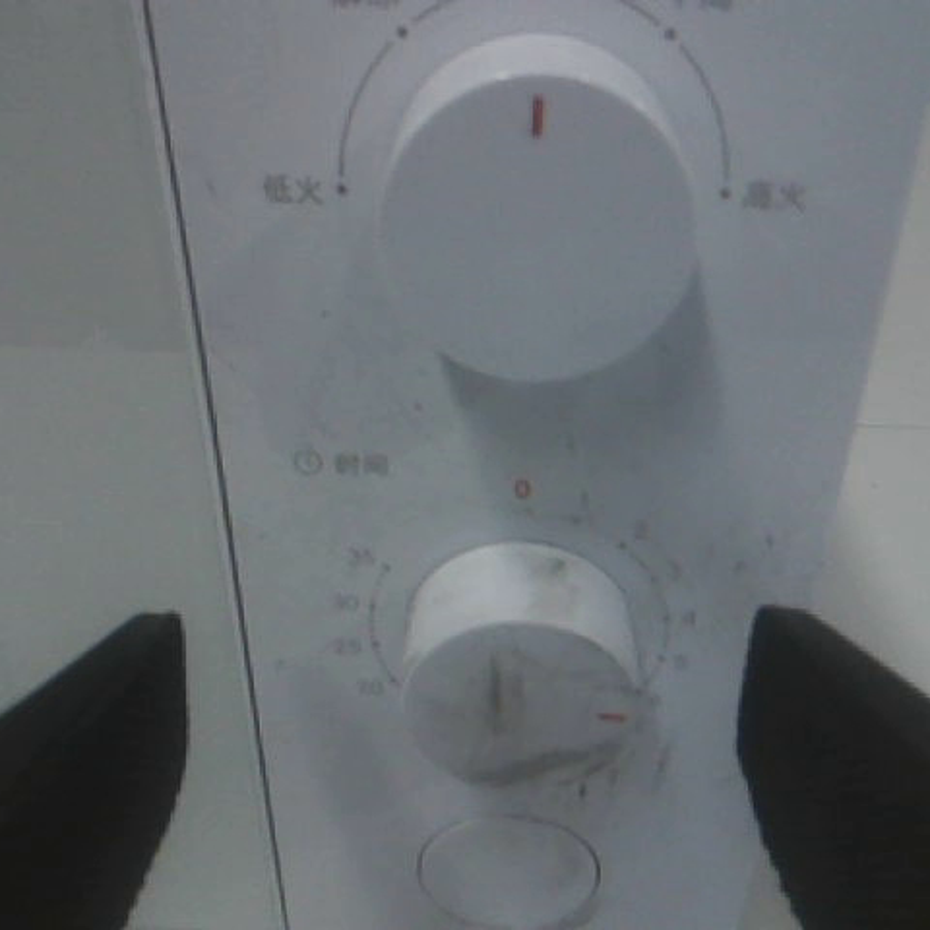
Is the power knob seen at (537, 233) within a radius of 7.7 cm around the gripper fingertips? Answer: yes
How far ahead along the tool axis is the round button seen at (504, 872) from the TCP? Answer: approximately 1.8 in
